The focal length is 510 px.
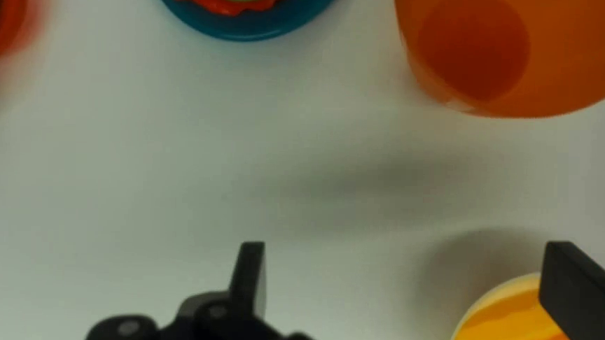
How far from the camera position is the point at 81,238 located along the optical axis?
0.792 ft

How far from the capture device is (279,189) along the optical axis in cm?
23.2

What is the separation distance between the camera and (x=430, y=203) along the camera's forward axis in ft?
0.741

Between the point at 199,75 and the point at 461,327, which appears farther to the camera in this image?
the point at 199,75

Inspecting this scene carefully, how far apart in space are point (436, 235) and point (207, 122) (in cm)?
11.5

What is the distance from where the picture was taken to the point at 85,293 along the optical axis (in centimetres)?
24.1

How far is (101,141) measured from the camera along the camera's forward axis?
0.241 m

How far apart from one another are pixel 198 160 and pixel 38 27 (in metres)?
0.099

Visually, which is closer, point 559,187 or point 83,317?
point 559,187

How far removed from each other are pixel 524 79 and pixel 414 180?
61mm

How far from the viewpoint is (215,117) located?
23.5 cm

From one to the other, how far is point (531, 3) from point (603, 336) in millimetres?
136

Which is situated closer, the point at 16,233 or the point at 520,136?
the point at 520,136

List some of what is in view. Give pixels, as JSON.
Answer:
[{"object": "bowl", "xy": [474, 307]}]

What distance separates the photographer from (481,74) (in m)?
0.218

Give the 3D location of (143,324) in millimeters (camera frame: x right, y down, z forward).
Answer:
(-34, 33, 109)

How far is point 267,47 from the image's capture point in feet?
0.764

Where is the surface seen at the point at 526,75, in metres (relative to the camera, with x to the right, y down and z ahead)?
(0.092, -0.039, 0.213)
